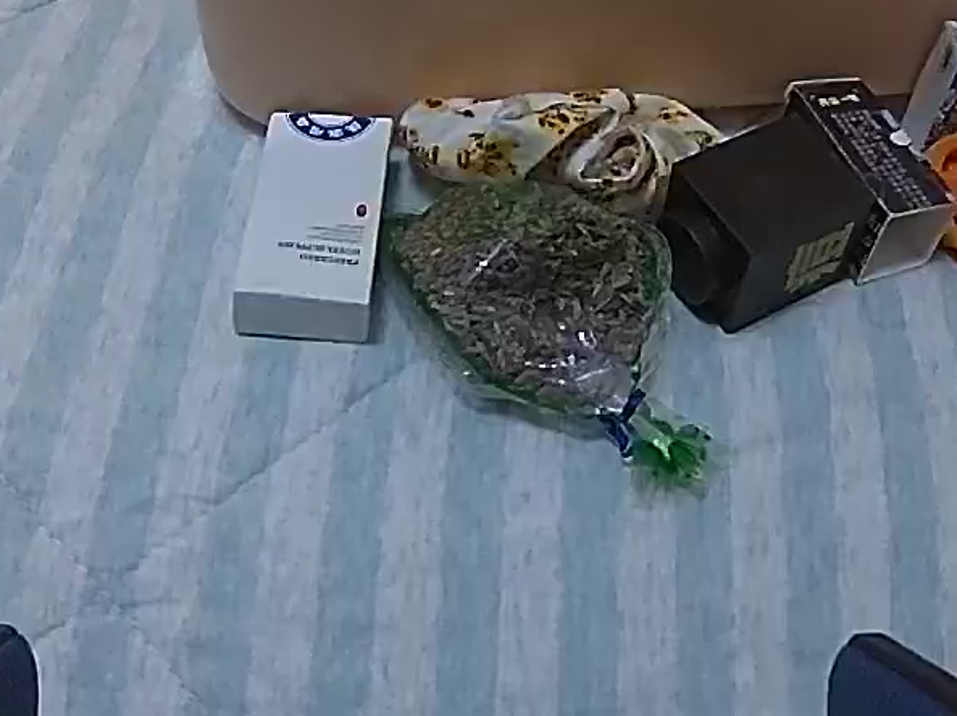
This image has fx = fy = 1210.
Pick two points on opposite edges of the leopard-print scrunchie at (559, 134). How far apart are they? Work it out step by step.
Physical size ≈ 7.0 cm
Opposite edges: (401, 117), (682, 157)
Apparent size = √((682 − 401)² + (157 − 117)²) = 284 px
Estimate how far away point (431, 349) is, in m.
0.28
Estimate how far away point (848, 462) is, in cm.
26.4
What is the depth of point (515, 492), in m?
0.26
